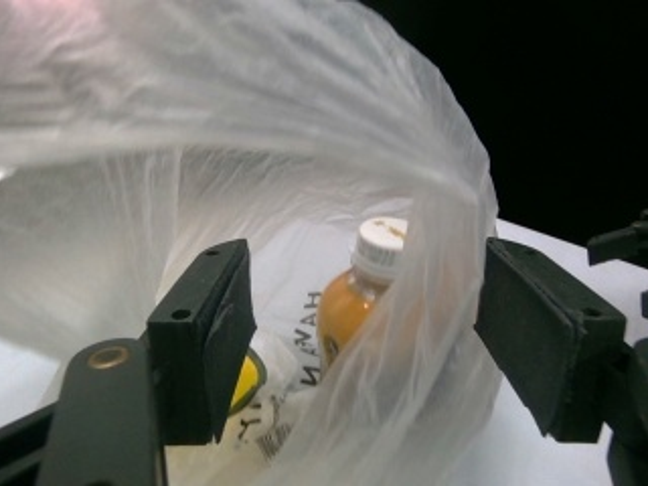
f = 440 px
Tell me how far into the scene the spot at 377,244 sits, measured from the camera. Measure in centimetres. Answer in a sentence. I'd say 19.0 cm.
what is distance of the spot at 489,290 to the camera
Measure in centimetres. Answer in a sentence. It's about 9.8 cm away.
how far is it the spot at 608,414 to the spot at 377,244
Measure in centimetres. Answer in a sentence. They're about 12.5 cm apart.
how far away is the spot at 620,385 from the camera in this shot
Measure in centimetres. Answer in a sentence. It's 6.8 cm away.
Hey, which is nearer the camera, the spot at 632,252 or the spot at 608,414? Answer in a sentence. The spot at 608,414 is nearer the lens.
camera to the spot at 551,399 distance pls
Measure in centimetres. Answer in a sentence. It's 7.5 cm away.
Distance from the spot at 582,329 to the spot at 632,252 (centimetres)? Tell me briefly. roughly 35.5 cm
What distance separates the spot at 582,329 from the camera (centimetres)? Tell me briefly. Depth: 6.9 cm.
